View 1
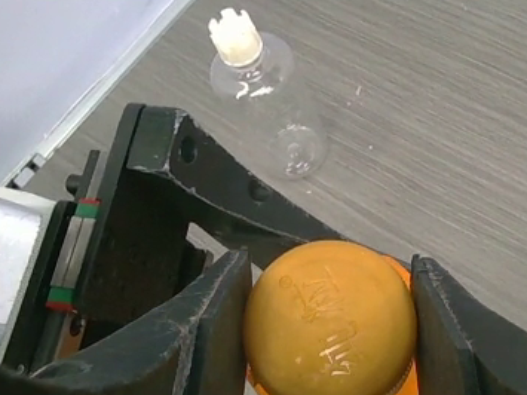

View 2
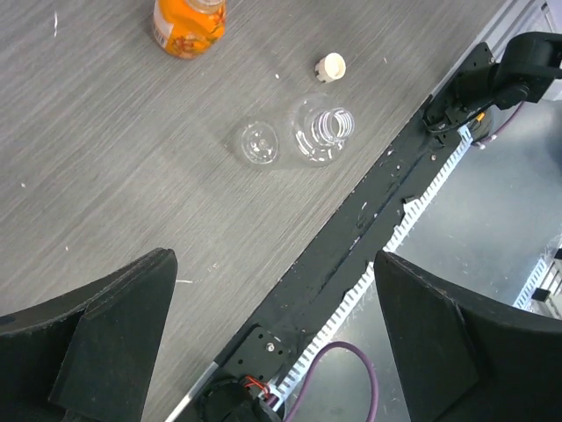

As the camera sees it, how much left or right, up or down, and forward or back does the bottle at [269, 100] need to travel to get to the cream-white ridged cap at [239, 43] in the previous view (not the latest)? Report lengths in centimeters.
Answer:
left by 1.5 centimeters, then up by 3.2 centimeters, then back by 4.3 centimeters
